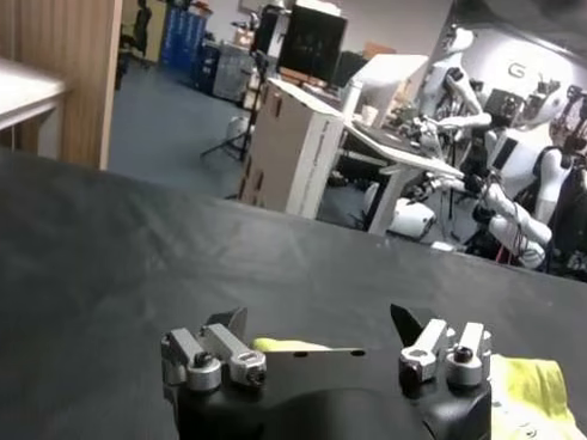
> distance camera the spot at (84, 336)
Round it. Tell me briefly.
Depth: 29 centimetres.
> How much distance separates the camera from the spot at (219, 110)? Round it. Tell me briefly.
529 centimetres from the camera.
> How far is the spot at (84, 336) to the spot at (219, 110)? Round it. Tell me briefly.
Approximately 529 centimetres.
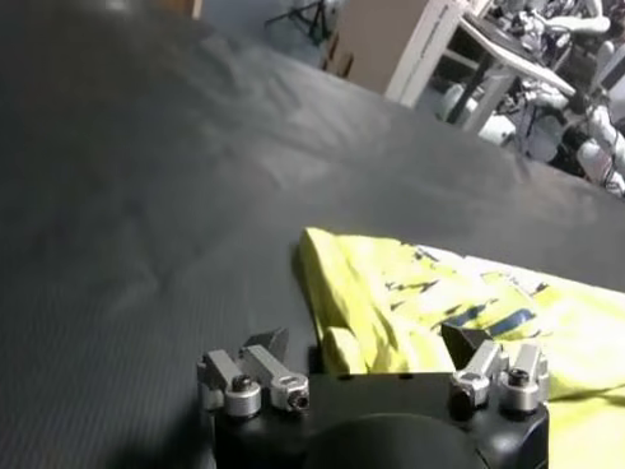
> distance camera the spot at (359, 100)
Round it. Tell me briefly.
Depth: 54 centimetres.
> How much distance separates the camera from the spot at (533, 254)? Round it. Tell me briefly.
43 centimetres from the camera.
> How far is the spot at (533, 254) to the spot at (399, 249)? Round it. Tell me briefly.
Approximately 20 centimetres.
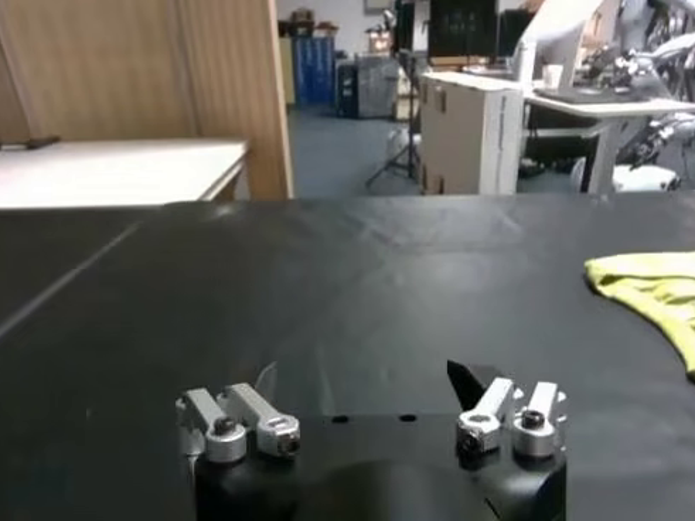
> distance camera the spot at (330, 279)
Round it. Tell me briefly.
Depth: 49 centimetres.
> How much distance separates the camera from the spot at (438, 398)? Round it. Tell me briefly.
33 centimetres from the camera.
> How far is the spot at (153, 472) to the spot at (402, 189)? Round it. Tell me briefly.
Approximately 333 centimetres.
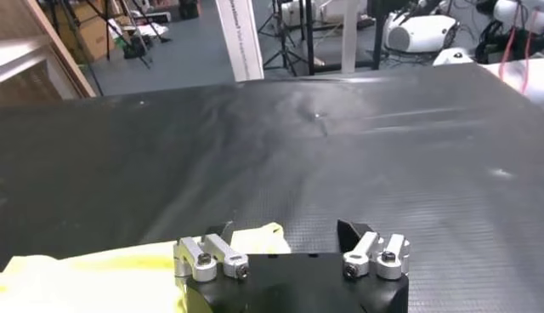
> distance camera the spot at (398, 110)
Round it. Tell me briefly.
Depth: 35 centimetres.
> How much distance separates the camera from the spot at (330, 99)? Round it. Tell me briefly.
39 centimetres from the camera.
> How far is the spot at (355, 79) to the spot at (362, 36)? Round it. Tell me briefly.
Approximately 294 centimetres.
